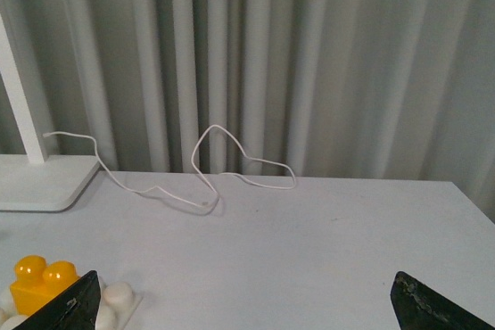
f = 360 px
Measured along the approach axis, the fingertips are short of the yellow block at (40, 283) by 14.8 cm.
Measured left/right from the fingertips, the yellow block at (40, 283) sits 15.2 cm left.
